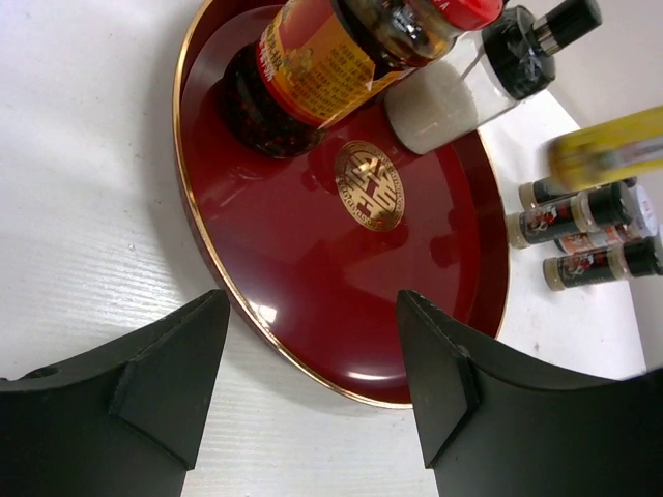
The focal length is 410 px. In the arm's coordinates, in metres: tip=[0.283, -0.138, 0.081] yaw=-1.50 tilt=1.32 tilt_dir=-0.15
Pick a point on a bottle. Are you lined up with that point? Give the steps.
Bottle: at (325, 56)
Going straight down, the gripper lands at: (249, 317)
Gap right in the image ≈ -0.006 m (measured in the arm's xy plane; from this camera angle, the point appears right of the landing spot)
Gap up in the image ≈ 0.099 m
Image right, in the arm's axes = (cos(yaw), sin(yaw)) = (cos(-1.50), sin(-1.50)) = (0.071, -0.997)
Image up, in the arm's axes = (-sin(yaw), cos(yaw)) = (0.997, 0.071)
Move = gap right · image right + gap up · image up = -0.006 · (0.071, -0.997) + 0.099 · (0.997, 0.071) = (0.098, 0.013) m
New position = tip + move = (0.283, -0.138) + (0.098, 0.013) = (0.381, -0.125) m
Distance to move = √(0.098² + 0.013²) = 0.099 m
Lined up (within 0.02 m)? 0.099 ≥ 0.02, so no
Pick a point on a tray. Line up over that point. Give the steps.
Tray: at (314, 238)
Going straight down, the gripper lands at: (249, 317)
Gap right in the image ≈ 0.053 m
Gap up in the image ≈ 0.058 m
Image right, in the arm's axes = (cos(yaw), sin(yaw)) = (cos(-1.50), sin(-1.50)) = (0.071, -0.997)
Image up, in the arm's axes = (-sin(yaw), cos(yaw)) = (0.997, 0.071)
Move = gap right · image right + gap up · image up = 0.053 · (0.071, -0.997) + 0.058 · (0.997, 0.071) = (0.062, -0.049) m
New position = tip + move = (0.283, -0.138) + (0.062, -0.049) = (0.345, -0.187) m
Distance to move = √(0.062² + (-0.049)²) = 0.079 m
Lined up to begin with (within 0.02 m)? 0.079 ≥ 0.02, so no
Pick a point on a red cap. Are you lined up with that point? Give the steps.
Red cap: at (463, 18)
Going straight down, the gripper lands at: (249, 317)
Gap right in the image ≈ 0.015 m
Gap up in the image ≈ 0.091 m
Image right, in the arm's axes = (cos(yaw), sin(yaw)) = (cos(-1.50), sin(-1.50)) = (0.071, -0.997)
Image up, in the arm's axes = (-sin(yaw), cos(yaw)) = (0.997, 0.071)
Move = gap right · image right + gap up · image up = 0.015 · (0.071, -0.997) + 0.091 · (0.997, 0.071) = (0.092, -0.008) m
New position = tip + move = (0.283, -0.138) + (0.092, -0.008) = (0.375, -0.146) m
Distance to move = √(0.092² + (-0.008)²) = 0.092 m
Lined up (within 0.02 m)? 0.092 ≥ 0.02, so no
